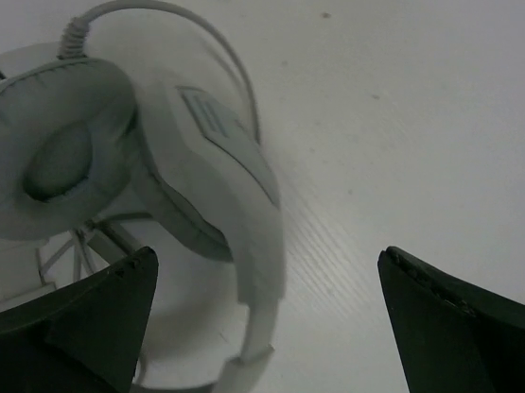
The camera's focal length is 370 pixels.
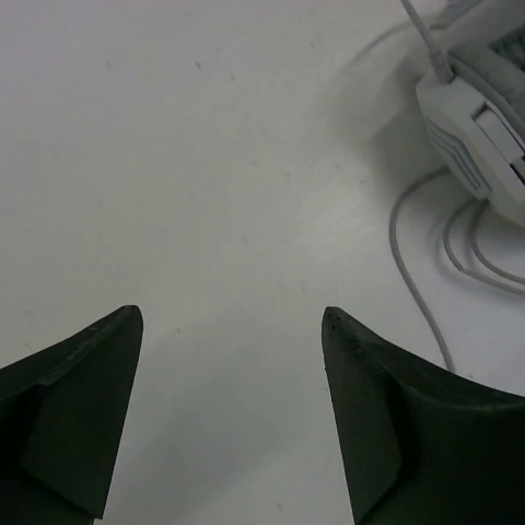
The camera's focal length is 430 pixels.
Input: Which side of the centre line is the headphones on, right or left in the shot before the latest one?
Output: Left
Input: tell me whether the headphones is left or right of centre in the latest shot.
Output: Right
